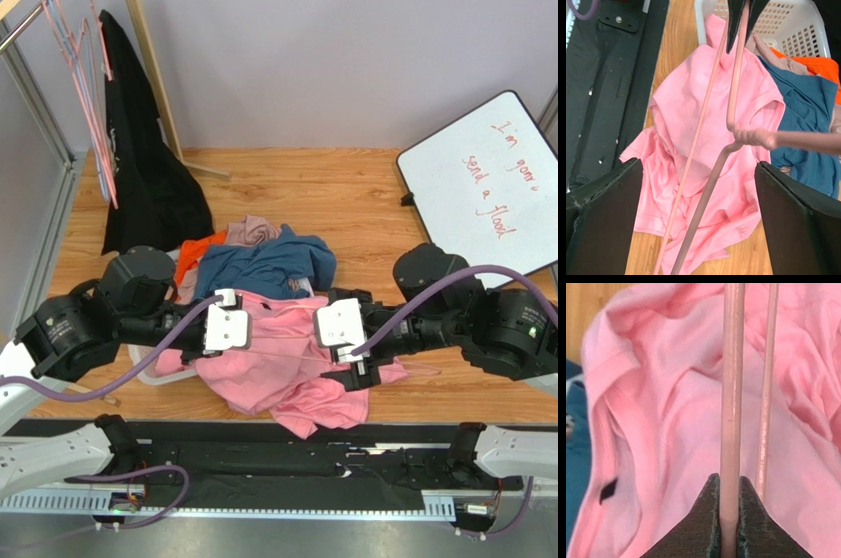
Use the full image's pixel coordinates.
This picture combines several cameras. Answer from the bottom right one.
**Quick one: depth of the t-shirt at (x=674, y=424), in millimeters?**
339 millimetres

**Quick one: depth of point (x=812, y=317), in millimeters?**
424 millimetres

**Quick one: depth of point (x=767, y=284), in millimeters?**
457 millimetres

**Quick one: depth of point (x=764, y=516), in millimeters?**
110 millimetres

